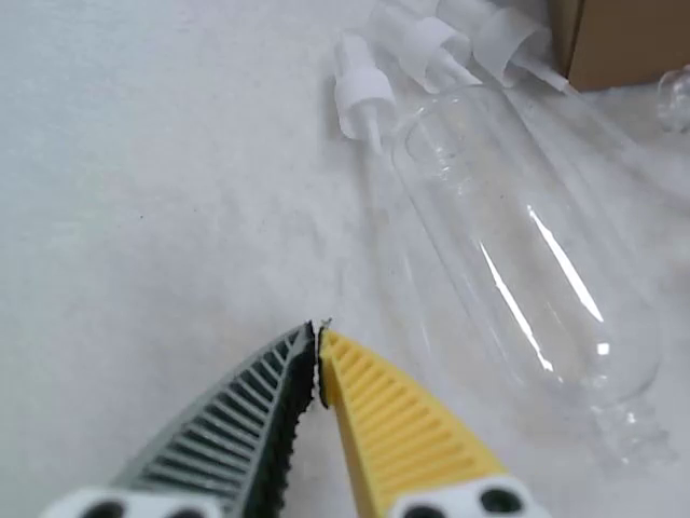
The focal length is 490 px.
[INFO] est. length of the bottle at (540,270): 14 centimetres.
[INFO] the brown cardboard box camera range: 15 centimetres.
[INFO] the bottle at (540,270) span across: 5 centimetres.
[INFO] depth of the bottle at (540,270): 16 centimetres.
